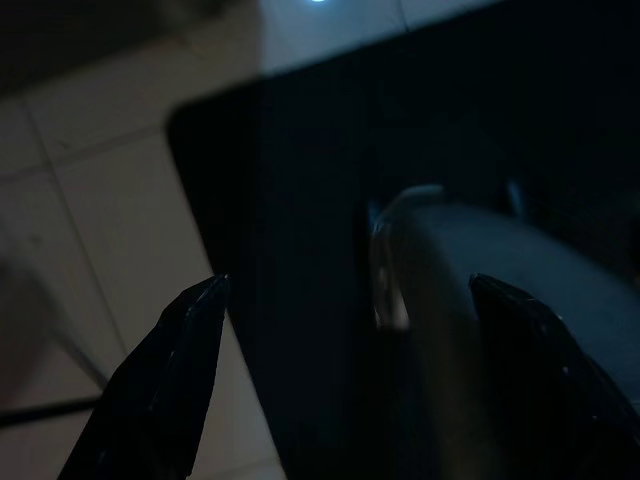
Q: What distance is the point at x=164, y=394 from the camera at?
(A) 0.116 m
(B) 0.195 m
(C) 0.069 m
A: (C) 0.069 m
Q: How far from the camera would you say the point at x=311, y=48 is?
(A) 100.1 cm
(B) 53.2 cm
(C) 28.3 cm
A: (B) 53.2 cm
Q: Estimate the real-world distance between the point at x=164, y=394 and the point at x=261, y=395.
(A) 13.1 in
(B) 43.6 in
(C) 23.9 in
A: (C) 23.9 in
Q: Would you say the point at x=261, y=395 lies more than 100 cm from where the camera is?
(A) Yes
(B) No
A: (B) No
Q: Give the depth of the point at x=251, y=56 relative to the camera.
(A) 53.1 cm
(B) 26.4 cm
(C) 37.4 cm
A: (A) 53.1 cm
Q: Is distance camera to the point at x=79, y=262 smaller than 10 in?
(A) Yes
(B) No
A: (B) No
